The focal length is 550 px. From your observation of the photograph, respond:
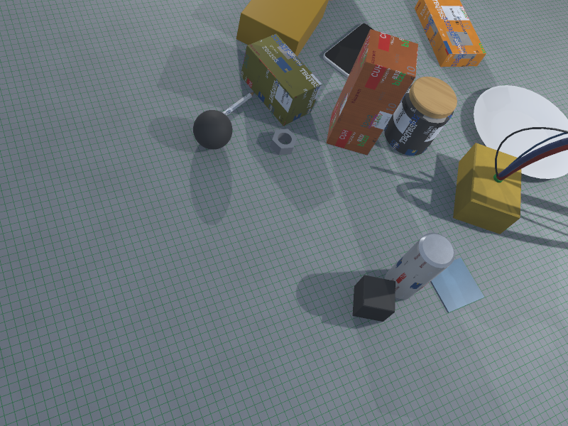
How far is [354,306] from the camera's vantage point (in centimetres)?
81.5

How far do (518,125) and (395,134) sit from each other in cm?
29.8

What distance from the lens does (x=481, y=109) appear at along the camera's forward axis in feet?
3.482

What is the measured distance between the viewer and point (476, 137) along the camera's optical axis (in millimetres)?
1048

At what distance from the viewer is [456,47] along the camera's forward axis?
110.2 cm

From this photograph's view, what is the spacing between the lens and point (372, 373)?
0.781 meters

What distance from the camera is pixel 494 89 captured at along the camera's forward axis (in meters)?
1.089

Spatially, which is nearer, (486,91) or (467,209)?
(467,209)

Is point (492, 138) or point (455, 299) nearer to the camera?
point (455, 299)

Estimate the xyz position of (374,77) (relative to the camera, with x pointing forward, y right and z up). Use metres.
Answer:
(0.810, 0.134, 0.201)

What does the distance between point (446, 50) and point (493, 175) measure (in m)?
0.311

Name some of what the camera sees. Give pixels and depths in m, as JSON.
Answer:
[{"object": "jar", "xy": [420, 116], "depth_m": 0.898}, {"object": "cube", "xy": [374, 298], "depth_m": 0.784}, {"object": "ball", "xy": [212, 129], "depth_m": 0.853}, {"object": "can", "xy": [421, 265], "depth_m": 0.747}]

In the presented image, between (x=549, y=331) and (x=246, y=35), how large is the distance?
0.732 metres

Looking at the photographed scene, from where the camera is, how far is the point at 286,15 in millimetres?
1002

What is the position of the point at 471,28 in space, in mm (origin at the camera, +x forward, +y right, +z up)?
(1141, 392, 385)

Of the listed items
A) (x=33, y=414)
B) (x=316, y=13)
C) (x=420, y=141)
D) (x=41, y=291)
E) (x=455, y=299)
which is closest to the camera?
(x=33, y=414)

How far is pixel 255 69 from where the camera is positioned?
94.1cm

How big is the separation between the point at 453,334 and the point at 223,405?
36.6 centimetres
